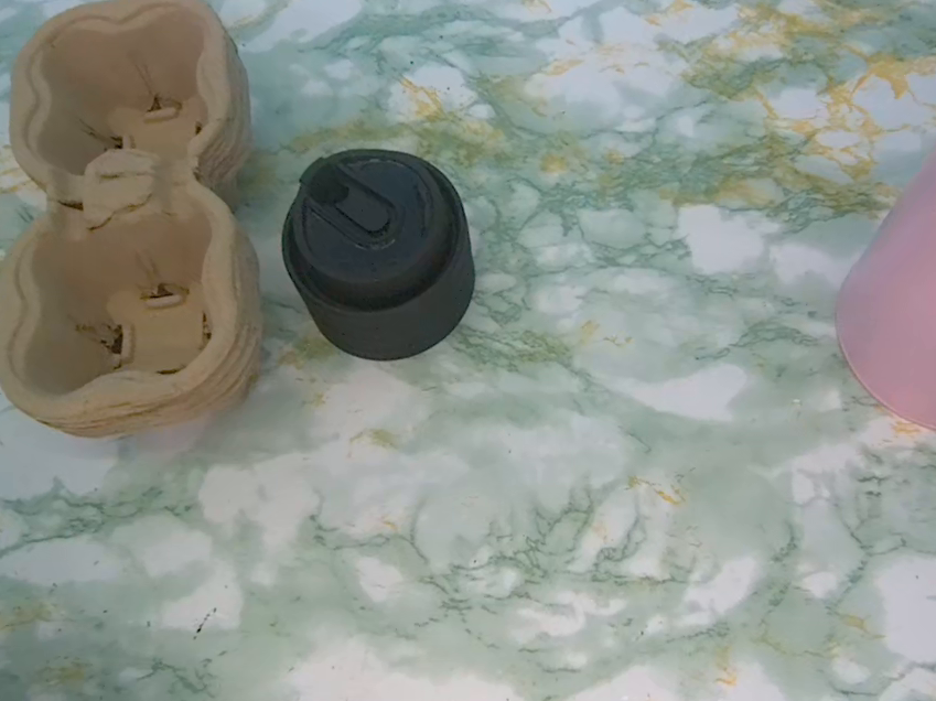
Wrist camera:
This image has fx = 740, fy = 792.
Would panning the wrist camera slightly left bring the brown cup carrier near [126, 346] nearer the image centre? yes
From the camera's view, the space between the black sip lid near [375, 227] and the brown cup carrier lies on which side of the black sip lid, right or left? left
